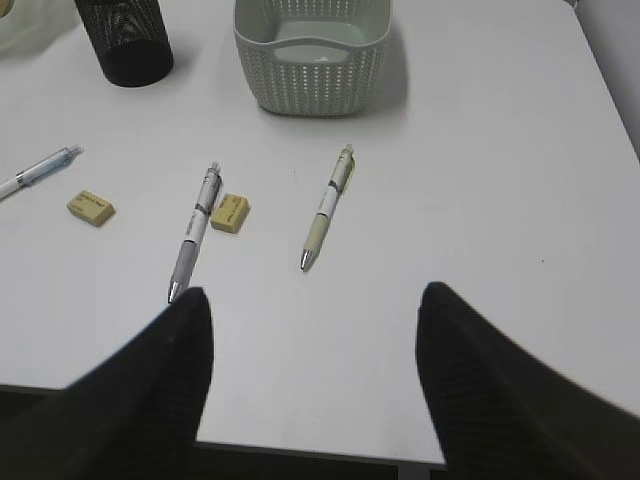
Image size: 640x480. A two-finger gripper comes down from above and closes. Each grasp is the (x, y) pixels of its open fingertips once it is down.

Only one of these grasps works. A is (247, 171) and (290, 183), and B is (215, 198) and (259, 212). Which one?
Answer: B

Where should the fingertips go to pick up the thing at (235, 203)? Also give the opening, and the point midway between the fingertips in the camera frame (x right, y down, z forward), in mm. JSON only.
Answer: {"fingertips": [[207, 209], [254, 222]], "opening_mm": 45, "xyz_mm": [-79, -5, 421]}

